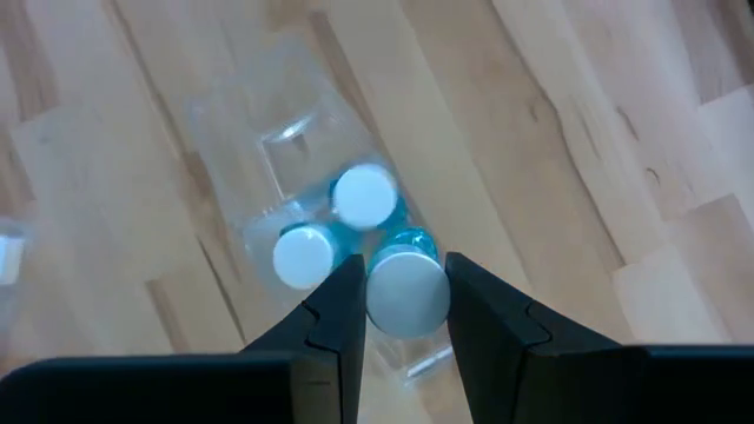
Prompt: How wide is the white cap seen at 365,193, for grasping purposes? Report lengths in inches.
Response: 1.1 in

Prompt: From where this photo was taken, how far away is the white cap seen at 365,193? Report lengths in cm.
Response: 15.6 cm

